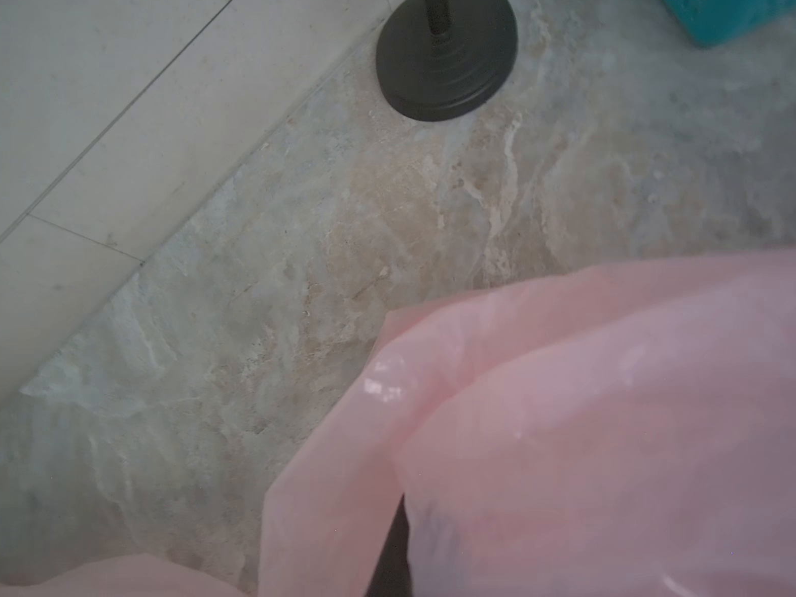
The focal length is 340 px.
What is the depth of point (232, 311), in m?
0.264
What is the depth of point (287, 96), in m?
0.308
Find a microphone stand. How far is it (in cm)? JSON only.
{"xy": [444, 57], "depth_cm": 25.5}
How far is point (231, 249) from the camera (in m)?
0.276
